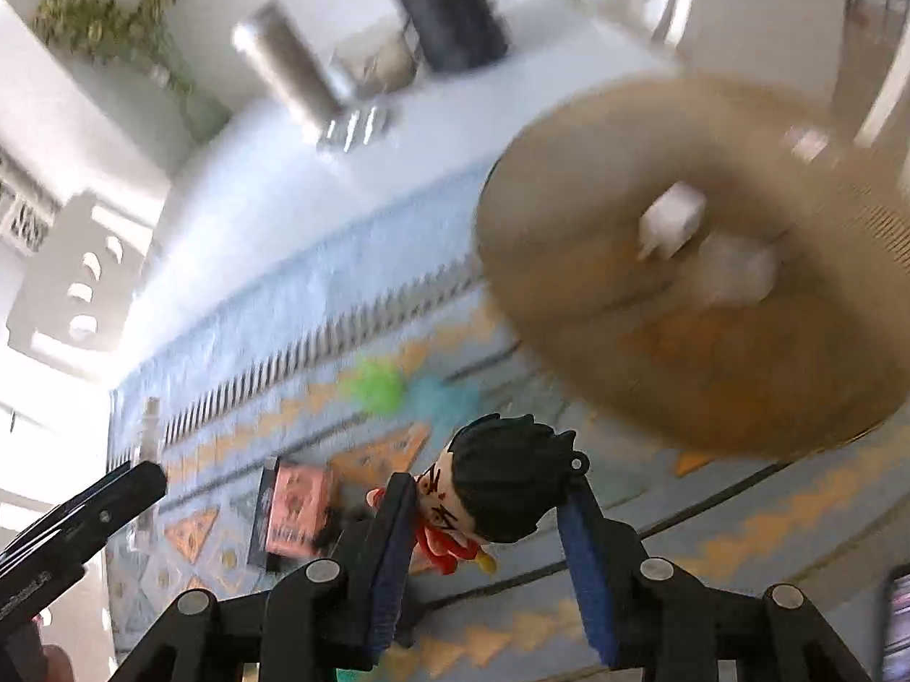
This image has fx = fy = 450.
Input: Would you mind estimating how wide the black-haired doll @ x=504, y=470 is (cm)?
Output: 3.1
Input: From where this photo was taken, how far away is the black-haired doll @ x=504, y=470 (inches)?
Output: 4.2
